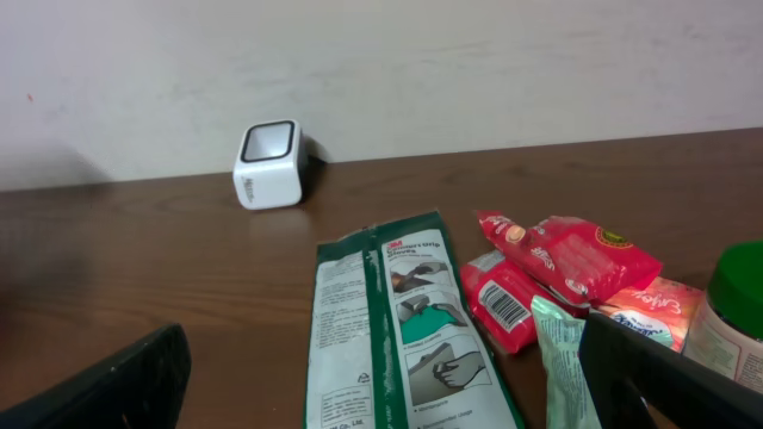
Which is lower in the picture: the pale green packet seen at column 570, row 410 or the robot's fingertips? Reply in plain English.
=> The pale green packet seen at column 570, row 410 is lower in the picture.
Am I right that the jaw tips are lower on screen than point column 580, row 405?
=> No.
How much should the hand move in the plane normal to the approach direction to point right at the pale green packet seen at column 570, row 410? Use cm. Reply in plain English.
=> To center the pale green packet seen at column 570, row 410 on the tool axis, the gripper moves 10.5 centimeters to the right and 11.4 centimeters down.
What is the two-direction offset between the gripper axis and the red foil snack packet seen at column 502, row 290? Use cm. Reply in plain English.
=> To line the gripper up with the red foil snack packet seen at column 502, row 290 in its own frame, it should move 9.2 centimeters to the right and 10.2 centimeters down.
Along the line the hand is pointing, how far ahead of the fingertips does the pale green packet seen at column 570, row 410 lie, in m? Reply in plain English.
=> The gripper's remaining advance to be level with the pale green packet seen at column 570, row 410 is 0.075 meters.
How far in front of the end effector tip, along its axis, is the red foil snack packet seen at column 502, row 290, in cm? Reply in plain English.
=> The remaining forward travel before the fingers are even with the red foil snack packet seen at column 502, row 290 is 16.9 centimeters.
